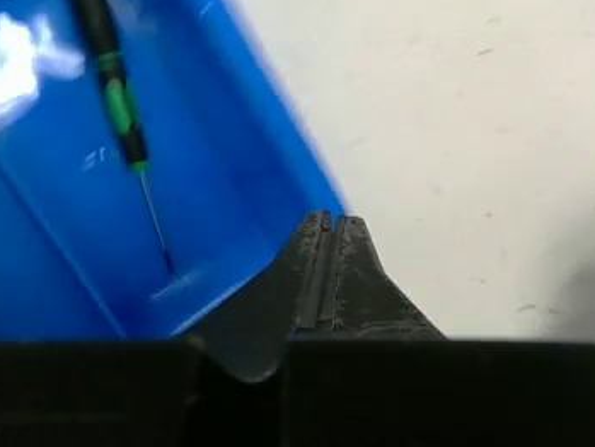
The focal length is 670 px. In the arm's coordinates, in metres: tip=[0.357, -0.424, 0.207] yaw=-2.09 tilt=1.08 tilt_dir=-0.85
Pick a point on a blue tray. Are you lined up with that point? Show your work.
Blue tray: pixel (40, 214)
Where the gripper would land if it went straight down: (142, 227)
Error right in the picture ~ -0.044 m
Error up in the picture ~ 0.006 m
Picture right, in the arm's axes = (cos(yaw), sin(yaw)) = (cos(-2.09), sin(-2.09)) = (-0.496, -0.868)
Picture up, in the arm's axes = (-sin(yaw), cos(yaw)) = (0.868, -0.496)
Move = error right * picture right + error up * picture up = -0.044 * (-0.496, -0.868) + 0.006 * (0.868, -0.496) = (0.027, 0.035) m
Target = tip + move = (0.357, -0.424) + (0.027, 0.035) = (0.384, -0.389) m
Length of the move = sqrt(0.027**2 + 0.035**2) = 0.044 m
Lined up (within 0.02 m)? 0.044 >= 0.02, so no
